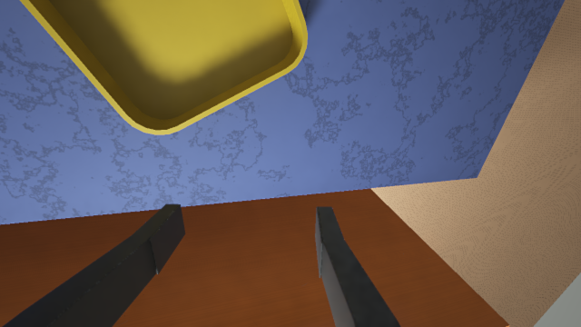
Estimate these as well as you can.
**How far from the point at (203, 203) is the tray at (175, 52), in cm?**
21.4

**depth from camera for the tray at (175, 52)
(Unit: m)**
0.292

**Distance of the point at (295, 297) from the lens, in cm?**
54.8

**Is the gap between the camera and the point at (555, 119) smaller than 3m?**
Yes

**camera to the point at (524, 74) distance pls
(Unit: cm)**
47.3

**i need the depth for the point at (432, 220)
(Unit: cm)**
178.9

